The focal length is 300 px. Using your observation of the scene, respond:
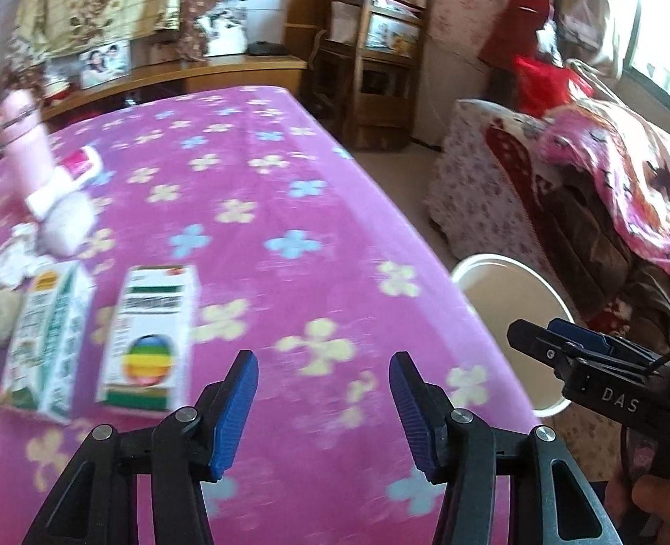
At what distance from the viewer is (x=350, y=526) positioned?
0.122 m

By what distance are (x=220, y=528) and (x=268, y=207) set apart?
270 millimetres

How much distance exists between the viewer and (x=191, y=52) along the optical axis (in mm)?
976

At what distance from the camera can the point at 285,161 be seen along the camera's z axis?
351 mm

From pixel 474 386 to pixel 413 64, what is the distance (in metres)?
1.511

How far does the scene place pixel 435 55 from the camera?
1176 millimetres

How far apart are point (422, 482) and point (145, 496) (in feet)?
0.545

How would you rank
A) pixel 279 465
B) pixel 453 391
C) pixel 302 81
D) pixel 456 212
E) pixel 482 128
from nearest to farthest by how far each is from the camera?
1. pixel 279 465
2. pixel 453 391
3. pixel 482 128
4. pixel 456 212
5. pixel 302 81

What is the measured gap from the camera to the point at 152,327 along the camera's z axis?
0.506ft

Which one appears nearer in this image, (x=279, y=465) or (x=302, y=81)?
(x=279, y=465)

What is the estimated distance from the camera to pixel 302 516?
12.3 centimetres

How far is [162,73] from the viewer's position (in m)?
0.909

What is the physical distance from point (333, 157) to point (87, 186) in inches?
13.16

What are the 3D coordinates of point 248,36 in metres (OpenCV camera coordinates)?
(-0.429, -1.237, 1.151)

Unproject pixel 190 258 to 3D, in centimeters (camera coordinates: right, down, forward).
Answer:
(-12.0, -1.3, 22.9)

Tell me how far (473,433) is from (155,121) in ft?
1.966

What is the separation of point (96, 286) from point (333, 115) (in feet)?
4.565

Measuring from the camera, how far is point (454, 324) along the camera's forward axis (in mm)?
228

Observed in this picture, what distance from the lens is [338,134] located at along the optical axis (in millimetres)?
1358

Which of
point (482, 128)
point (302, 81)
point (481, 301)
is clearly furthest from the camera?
point (302, 81)

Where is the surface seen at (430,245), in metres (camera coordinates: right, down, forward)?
(0.324, -0.093, 0.978)

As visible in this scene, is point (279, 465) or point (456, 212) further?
point (456, 212)

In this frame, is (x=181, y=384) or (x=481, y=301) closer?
(x=181, y=384)
